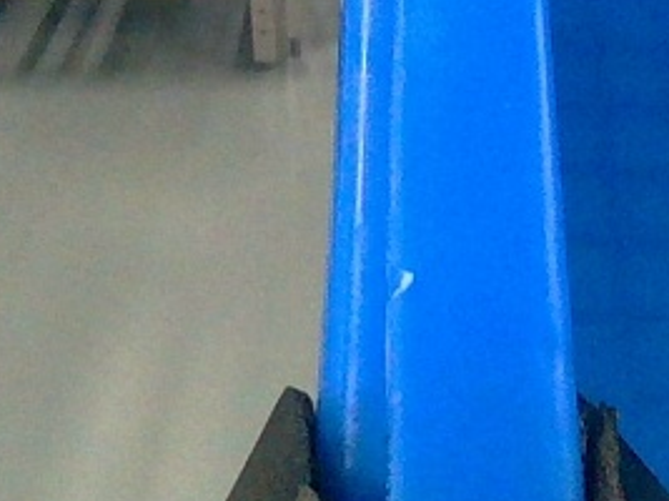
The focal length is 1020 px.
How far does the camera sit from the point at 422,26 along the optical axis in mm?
97

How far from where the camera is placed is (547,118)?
92 millimetres

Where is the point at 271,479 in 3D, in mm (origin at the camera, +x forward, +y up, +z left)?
(82, -18, 5)

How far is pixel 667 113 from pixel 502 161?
0.205m

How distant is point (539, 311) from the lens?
8.4cm

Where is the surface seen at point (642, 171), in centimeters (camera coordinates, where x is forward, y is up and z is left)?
(27.2, 2.2, -8.3)

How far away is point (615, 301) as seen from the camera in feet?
0.853

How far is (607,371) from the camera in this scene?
254 millimetres

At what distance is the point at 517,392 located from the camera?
0.266 ft

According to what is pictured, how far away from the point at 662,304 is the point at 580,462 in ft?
0.606

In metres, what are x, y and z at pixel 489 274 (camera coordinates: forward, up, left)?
(0.086, -0.002, -0.013)

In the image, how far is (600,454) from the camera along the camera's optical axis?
86 mm

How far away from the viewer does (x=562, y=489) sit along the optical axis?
0.261ft

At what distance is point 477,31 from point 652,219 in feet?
0.605

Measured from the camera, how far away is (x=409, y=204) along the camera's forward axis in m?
0.089
